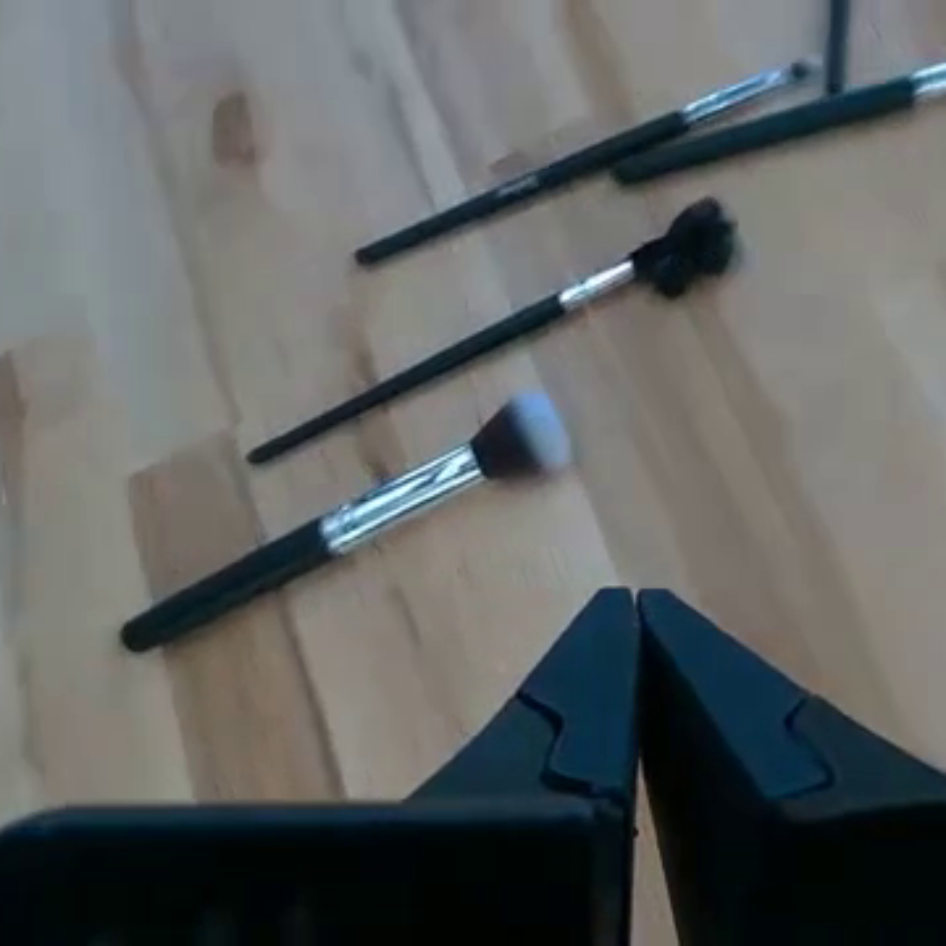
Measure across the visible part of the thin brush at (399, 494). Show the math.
True span ≈ 12.5 cm
Opposite edges: (159, 602), (562, 422)
Span in pixels = √((562 - 159)² + (602 - 422)²) = 441 px
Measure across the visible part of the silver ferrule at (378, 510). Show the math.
True span ≈ 4.6 cm
Opposite edges: (324, 540), (474, 459)
Span in pixels = √((474 - 324)² + (540 - 459)²) = 170 px
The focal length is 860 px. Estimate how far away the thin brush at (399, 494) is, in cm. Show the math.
Distance = focal length × true span / span in pixels = 860 × 12.5 / 441 = 24.4 cm
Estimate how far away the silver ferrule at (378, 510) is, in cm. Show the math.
Distance = focal length × true span / span in pixels = 860 × 4.6 / 170 = 23.3 cm
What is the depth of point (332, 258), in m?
0.257
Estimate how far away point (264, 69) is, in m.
0.282
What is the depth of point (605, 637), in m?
0.088
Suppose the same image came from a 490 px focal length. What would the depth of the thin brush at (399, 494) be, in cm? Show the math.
Distance = focal length × true span / span in pixels = 490 × 12.5 / 441 = 13.9 cm
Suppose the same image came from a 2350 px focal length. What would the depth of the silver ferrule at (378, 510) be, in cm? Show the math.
Distance = focal length × true span / span in pixels = 2350 × 4.6 / 170 = 63.6 cm
